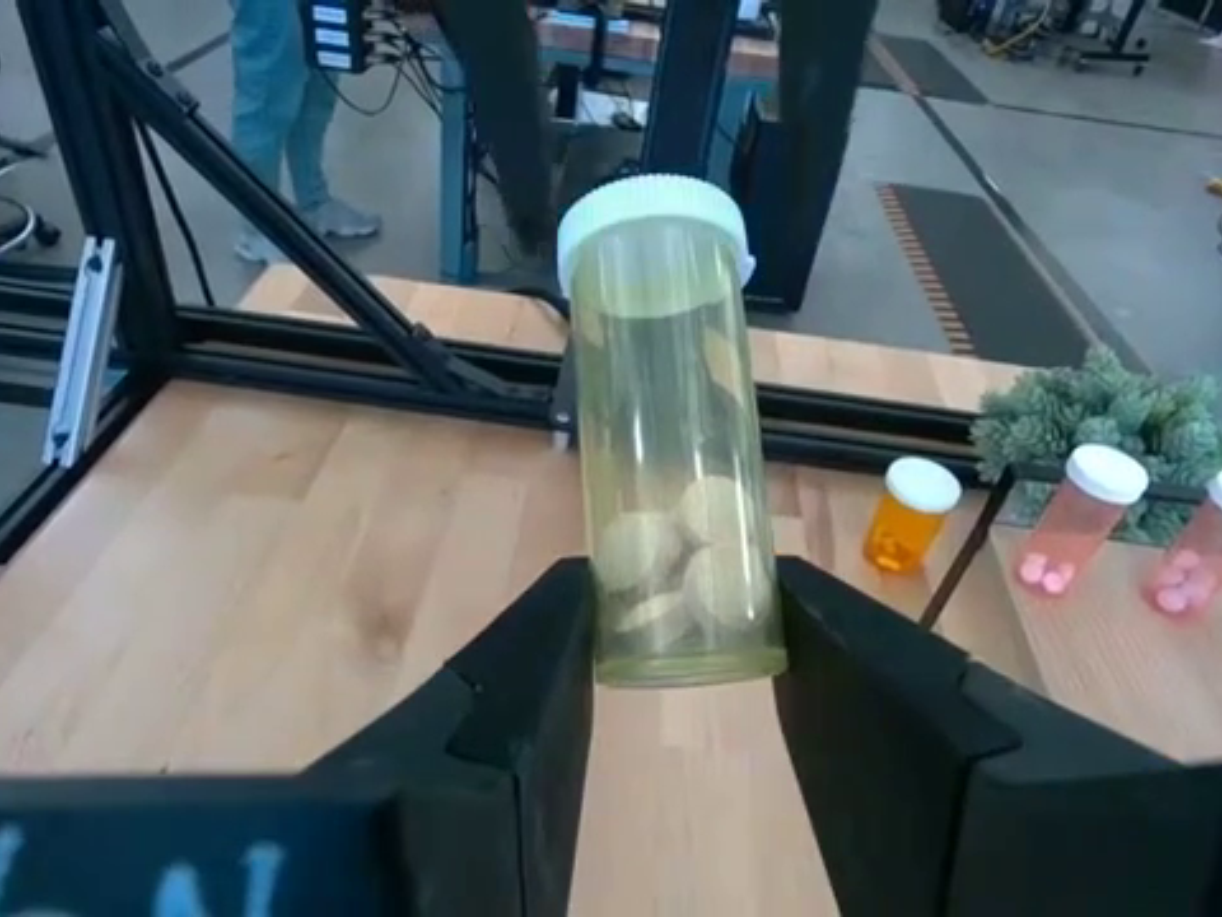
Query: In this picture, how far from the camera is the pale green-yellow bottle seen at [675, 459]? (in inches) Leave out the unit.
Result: 3.9
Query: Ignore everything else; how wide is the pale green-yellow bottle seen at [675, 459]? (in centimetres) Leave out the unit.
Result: 2.3
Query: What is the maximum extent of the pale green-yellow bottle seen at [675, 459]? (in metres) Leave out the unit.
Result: 0.065
